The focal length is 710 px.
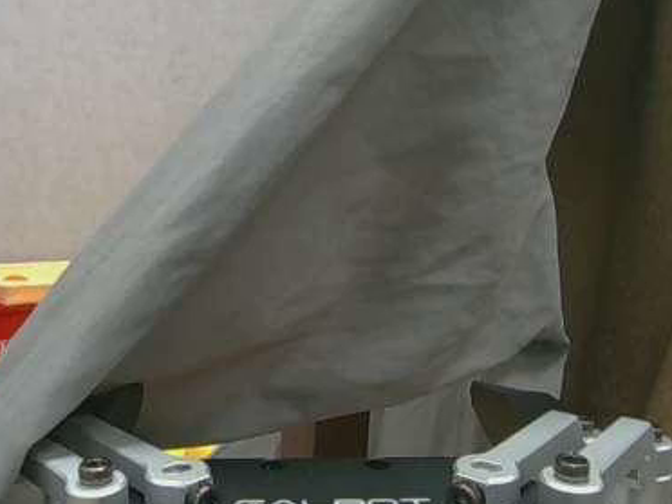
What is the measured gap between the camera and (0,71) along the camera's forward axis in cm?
152.1

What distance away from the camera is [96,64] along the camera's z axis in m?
1.66

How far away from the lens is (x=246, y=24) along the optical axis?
1.90 meters

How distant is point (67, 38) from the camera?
5.252ft

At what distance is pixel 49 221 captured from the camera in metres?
1.66
